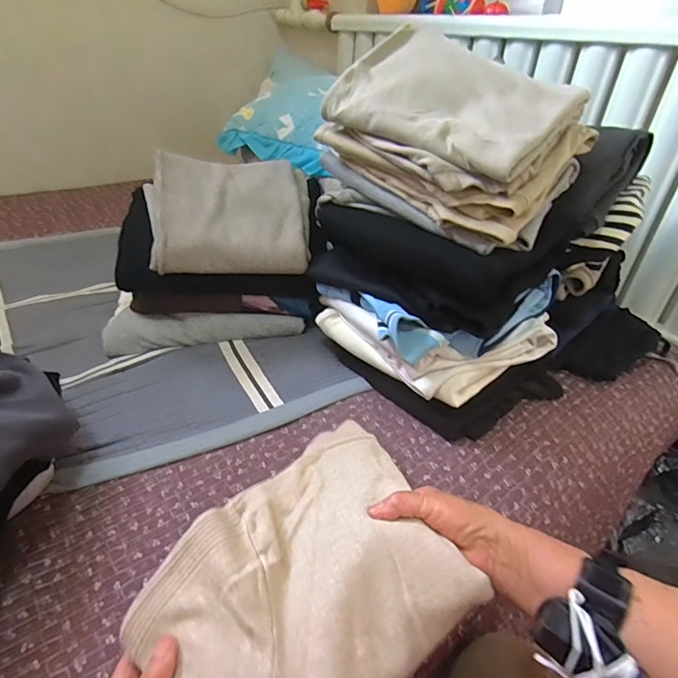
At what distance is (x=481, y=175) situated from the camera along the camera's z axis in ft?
1.584

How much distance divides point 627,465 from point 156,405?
2.247ft

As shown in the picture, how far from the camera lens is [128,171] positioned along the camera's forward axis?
5.211 feet

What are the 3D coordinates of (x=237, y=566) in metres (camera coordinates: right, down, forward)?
(-0.085, 0.191, 0.370)

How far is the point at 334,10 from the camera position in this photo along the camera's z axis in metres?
1.355

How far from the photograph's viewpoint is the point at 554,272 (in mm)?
644

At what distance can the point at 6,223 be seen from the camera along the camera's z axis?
43.35 inches

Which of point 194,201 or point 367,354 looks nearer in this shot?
point 367,354

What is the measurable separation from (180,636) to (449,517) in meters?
0.238

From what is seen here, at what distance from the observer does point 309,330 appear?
78.2 cm

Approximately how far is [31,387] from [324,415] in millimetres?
364

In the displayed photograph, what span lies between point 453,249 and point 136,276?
0.499 metres

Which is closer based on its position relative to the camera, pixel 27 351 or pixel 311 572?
pixel 311 572

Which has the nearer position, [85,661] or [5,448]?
[85,661]

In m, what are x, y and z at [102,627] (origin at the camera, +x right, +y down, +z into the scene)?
(-0.214, 0.261, 0.400)

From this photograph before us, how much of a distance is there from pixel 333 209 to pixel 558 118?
30.3cm

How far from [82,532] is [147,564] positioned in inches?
3.57

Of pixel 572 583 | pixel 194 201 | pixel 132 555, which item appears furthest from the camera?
pixel 194 201

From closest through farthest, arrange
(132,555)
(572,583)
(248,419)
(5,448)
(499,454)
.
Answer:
(572,583) < (5,448) < (132,555) < (499,454) < (248,419)

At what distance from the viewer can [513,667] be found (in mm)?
421

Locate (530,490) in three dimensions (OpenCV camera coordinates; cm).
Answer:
(23.1, 18.3, 53.3)

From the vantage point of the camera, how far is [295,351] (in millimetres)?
741

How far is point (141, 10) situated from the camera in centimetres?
135.6
